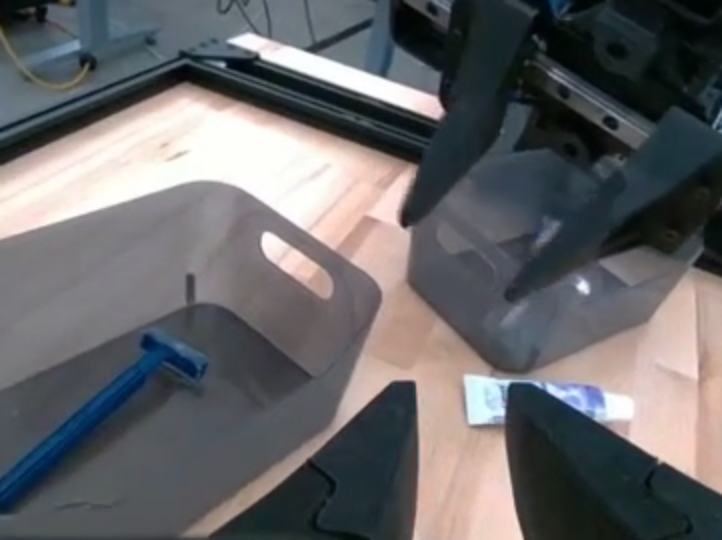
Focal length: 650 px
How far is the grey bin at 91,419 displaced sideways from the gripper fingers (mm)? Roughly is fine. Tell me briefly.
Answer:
Probably 159 millimetres to the left.
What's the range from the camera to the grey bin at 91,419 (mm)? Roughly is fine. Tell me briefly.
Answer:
303 millimetres.
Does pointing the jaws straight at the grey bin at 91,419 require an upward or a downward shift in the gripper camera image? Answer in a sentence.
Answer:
It has to go down to point at the grey bin at 91,419.
